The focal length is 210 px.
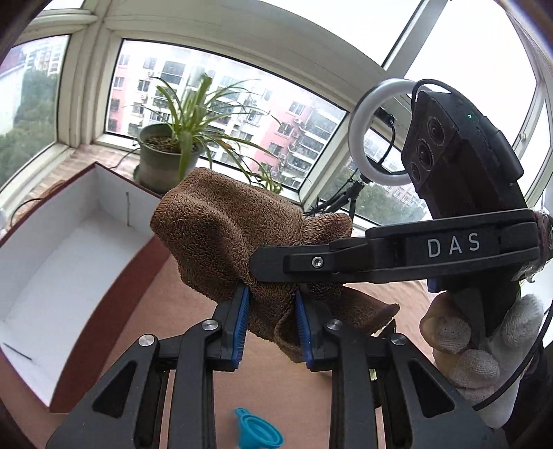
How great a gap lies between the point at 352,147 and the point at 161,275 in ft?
1.354

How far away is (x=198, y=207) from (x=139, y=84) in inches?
21.10

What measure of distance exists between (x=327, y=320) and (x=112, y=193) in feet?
1.204

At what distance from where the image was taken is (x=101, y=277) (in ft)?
0.776

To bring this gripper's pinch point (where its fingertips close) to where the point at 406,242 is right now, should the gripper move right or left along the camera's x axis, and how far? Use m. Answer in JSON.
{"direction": "right", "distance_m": 0.046}

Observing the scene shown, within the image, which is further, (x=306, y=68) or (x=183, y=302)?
(x=306, y=68)

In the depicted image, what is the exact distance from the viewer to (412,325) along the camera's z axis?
0.470 meters

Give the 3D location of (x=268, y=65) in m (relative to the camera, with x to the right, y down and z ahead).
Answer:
(-0.008, -0.362, 0.365)

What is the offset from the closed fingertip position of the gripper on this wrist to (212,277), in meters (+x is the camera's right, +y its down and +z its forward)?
(-0.035, -0.007, -0.012)

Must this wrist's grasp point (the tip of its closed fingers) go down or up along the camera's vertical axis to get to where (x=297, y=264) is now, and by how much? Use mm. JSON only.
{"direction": "up", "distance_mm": 18}

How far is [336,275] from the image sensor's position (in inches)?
3.57

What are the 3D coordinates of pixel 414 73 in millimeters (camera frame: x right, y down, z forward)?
(384, -424, 358)

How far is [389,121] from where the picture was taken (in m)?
0.391

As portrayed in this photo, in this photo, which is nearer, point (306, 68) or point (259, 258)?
point (259, 258)

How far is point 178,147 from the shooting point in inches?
15.32

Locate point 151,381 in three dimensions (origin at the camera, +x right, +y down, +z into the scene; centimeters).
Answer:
(-4.0, 5.0, 4.8)

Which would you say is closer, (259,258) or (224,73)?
(259,258)

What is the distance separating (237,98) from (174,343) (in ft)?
1.717

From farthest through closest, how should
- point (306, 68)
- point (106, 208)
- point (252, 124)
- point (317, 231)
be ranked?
point (252, 124), point (306, 68), point (106, 208), point (317, 231)

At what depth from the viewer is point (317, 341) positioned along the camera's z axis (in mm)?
73

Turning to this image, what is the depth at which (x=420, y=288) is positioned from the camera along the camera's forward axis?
0.634 meters

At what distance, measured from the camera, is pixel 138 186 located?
264 mm

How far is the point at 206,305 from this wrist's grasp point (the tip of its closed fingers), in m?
0.212

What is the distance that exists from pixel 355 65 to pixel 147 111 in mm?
526

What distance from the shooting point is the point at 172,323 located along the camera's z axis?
0.255m

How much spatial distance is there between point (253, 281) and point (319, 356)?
0.192 ft

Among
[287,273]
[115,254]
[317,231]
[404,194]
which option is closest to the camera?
[287,273]
